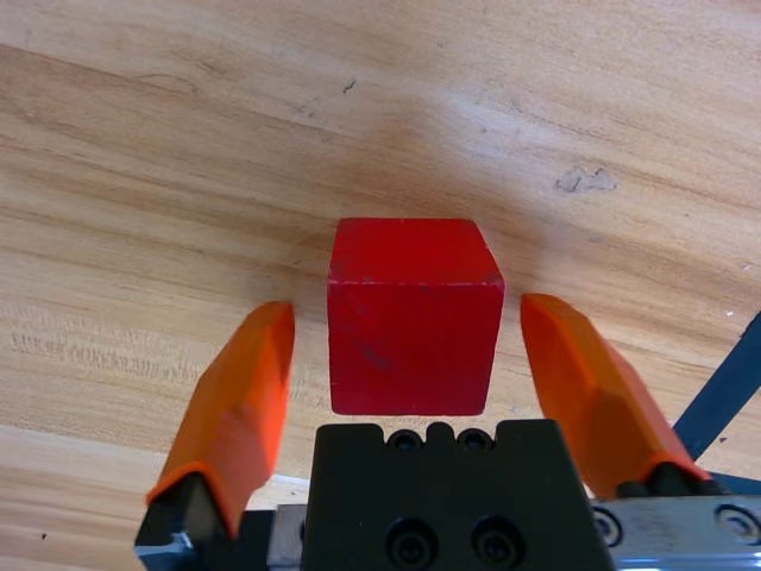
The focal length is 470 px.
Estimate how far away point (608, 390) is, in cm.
9.8
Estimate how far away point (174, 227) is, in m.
0.140
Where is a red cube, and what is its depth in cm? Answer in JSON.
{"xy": [410, 339], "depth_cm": 10.8}
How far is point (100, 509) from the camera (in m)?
0.205
